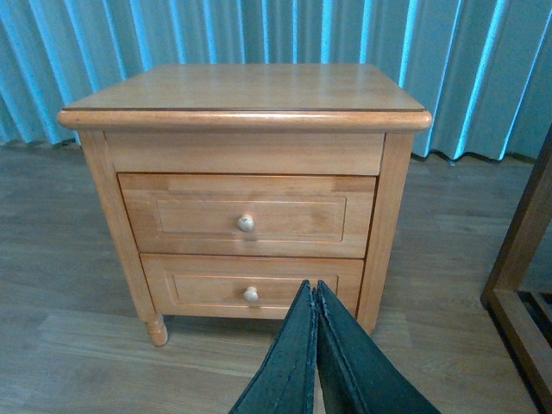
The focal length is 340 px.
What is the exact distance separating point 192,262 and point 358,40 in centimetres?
112.5

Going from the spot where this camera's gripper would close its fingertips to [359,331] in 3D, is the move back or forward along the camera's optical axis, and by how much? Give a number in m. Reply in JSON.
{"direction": "back", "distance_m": 0.024}

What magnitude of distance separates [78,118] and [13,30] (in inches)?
57.70

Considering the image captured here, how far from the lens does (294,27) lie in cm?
131.1

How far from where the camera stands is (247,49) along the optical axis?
4.516 feet

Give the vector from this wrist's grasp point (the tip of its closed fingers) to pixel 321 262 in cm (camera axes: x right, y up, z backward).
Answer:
(6.2, -5.9, -44.4)

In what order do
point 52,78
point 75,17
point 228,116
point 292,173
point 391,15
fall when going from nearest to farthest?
point 228,116, point 292,173, point 391,15, point 75,17, point 52,78

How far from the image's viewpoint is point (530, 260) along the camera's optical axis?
0.702 m

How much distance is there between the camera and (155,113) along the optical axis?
1.392 feet

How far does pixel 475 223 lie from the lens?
1.073m

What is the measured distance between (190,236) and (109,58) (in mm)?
1267

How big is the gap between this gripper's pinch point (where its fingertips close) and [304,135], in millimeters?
353

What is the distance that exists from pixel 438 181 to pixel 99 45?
4.870 feet

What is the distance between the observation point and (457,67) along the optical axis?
1301mm

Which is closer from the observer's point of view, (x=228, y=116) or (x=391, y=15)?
(x=228, y=116)

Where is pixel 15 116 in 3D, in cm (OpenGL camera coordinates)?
(-125.3, 45.2, -163.2)

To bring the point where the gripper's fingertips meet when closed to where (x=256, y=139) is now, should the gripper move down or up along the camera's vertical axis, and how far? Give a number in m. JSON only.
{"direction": "up", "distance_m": 0.114}

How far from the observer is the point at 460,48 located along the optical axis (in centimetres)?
126.8

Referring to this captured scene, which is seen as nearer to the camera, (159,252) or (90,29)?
(159,252)

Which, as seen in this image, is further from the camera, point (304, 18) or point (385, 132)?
point (304, 18)

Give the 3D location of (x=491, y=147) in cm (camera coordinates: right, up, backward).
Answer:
(88.7, 26.5, -140.9)

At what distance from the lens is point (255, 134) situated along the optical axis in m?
0.436

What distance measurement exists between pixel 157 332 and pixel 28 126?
5.107ft

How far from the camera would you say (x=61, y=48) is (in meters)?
1.453

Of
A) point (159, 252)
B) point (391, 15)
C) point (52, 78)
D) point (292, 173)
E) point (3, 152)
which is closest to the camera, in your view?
point (292, 173)

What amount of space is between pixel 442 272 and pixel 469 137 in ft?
2.675

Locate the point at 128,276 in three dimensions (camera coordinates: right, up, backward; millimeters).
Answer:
(-255, -113, -590)
